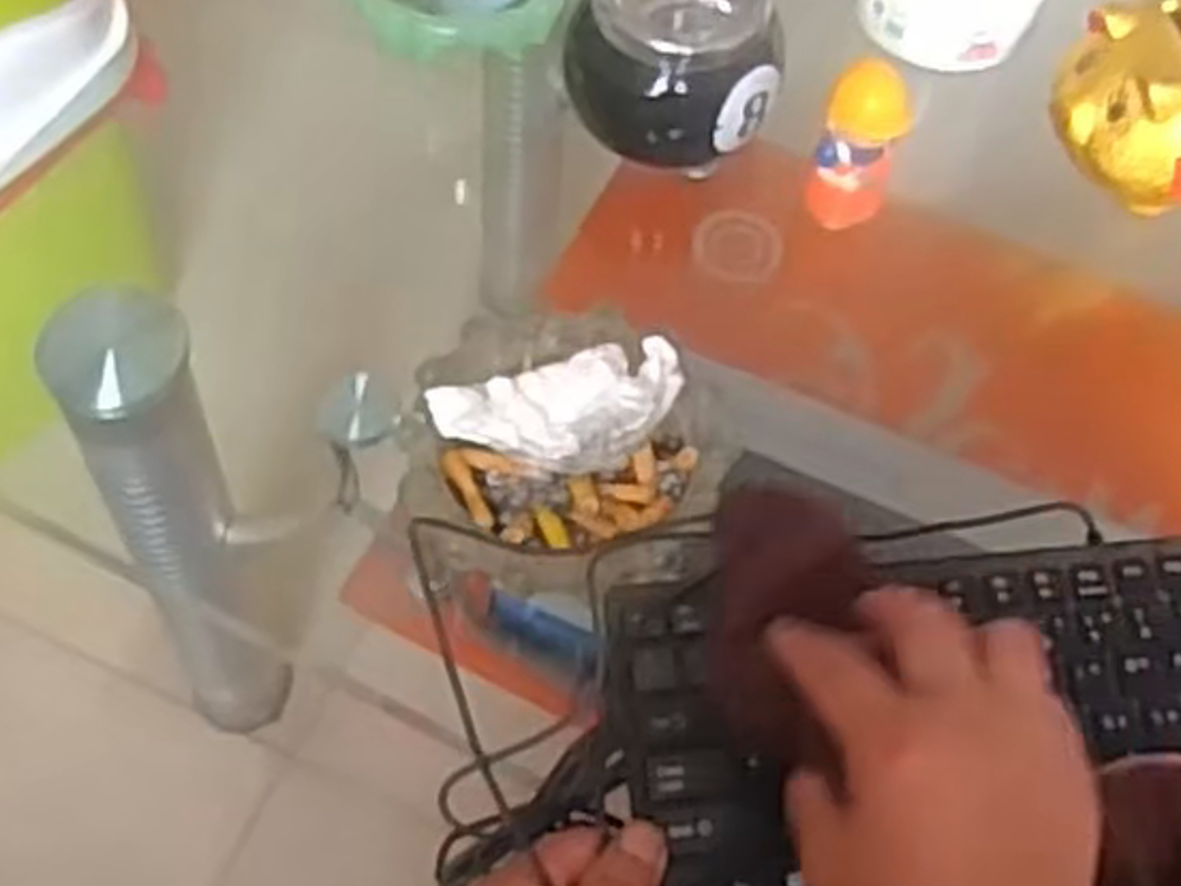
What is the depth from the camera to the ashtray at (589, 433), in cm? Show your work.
Edges: (408, 448), (736, 450)
Actual size parallel to the image plane ~ 13.2 cm
Apparent size = sqrt((736 - 408)**2 + (450 - 448)**2) = 328 px
Focal length ~ 1420 px
Distance = focal length * actual size / apparent size = 1420 * 13.2 / 328 = 57.1 cm
